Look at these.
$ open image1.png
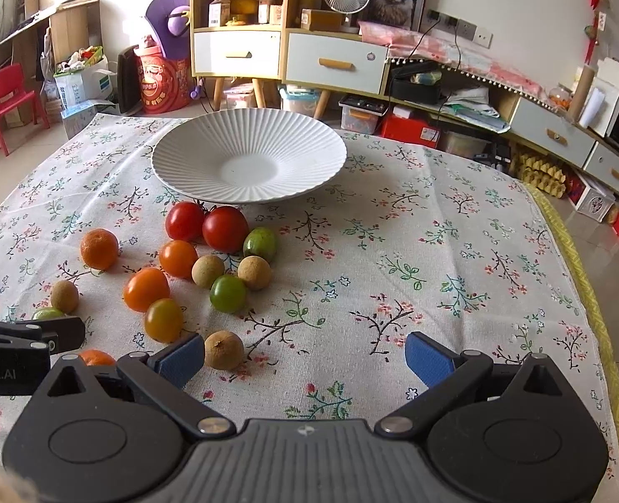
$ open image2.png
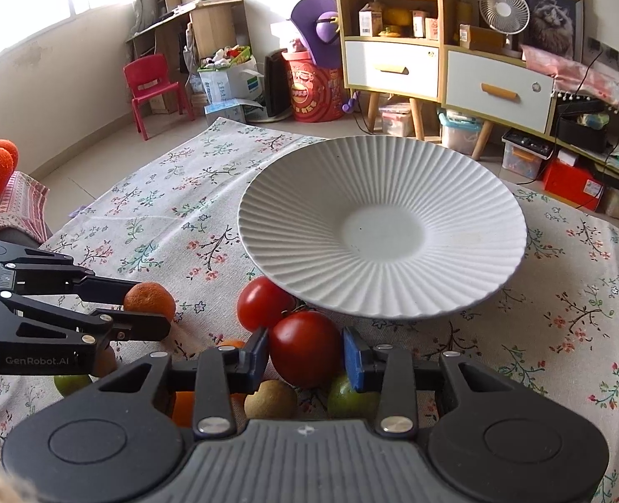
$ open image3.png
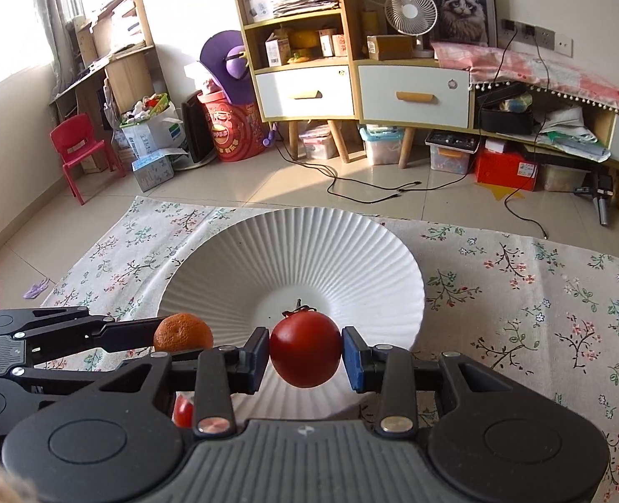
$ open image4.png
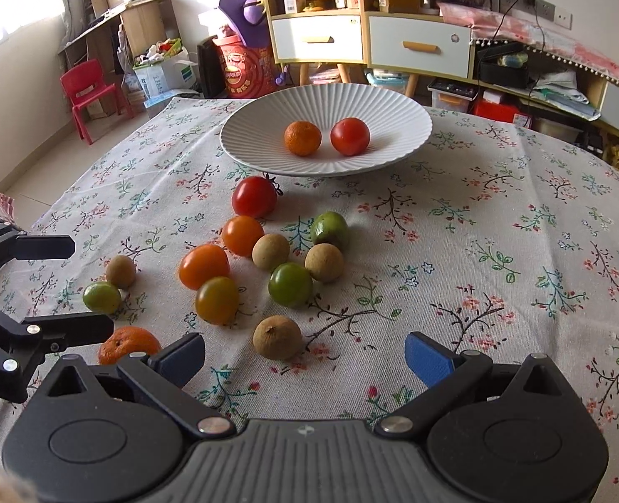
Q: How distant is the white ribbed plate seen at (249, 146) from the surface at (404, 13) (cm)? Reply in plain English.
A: As the crow flies, the surface at (404, 13) to the white ribbed plate seen at (249, 146) is 93.6 centimeters.
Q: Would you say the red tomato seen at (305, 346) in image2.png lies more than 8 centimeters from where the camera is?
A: Yep
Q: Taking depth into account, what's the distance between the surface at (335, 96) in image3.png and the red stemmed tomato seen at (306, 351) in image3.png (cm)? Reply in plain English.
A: In the real scene, the surface at (335, 96) in image3.png and the red stemmed tomato seen at (306, 351) in image3.png are separated by 101.0 centimeters, point to point.
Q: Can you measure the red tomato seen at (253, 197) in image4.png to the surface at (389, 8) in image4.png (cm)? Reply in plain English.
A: A straight line from the red tomato seen at (253, 197) in image4.png to the surface at (389, 8) in image4.png would be 99.6 centimeters long.
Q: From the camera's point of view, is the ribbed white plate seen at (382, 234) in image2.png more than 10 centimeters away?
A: Yep
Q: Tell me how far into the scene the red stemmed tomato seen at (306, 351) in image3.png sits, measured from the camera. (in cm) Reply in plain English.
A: The red stemmed tomato seen at (306, 351) in image3.png sits 13.5 centimeters from the camera.
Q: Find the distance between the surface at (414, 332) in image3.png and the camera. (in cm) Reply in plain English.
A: Measured from the camera, the surface at (414, 332) in image3.png is 18.0 centimeters away.
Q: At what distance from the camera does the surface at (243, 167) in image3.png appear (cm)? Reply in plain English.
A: The surface at (243, 167) in image3.png appears at a camera distance of 126.9 centimeters.
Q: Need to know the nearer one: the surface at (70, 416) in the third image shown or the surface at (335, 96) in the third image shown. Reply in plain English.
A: Looking at the surface at (70, 416) in the third image shown and the surface at (335, 96) in the third image shown, what sits nearer the lens is the surface at (70, 416) in the third image shown.
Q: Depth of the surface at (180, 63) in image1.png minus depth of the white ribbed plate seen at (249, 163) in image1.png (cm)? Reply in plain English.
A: Relative to the camera, the surface at (180, 63) in image1.png is deeper than the white ribbed plate seen at (249, 163) in image1.png by 77.3 centimeters.
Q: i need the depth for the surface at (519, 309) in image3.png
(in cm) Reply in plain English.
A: The camera is separated from the surface at (519, 309) in image3.png by 21.4 centimeters.
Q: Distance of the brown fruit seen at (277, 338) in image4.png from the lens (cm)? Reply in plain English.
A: The estimated depth of the brown fruit seen at (277, 338) in image4.png from the camera is 15.8 centimeters.
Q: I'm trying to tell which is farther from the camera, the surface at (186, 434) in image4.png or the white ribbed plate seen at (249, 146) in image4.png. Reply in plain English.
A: In terms of distance to the camera, between the surface at (186, 434) in image4.png and the white ribbed plate seen at (249, 146) in image4.png the larger belongs to the white ribbed plate seen at (249, 146) in image4.png.
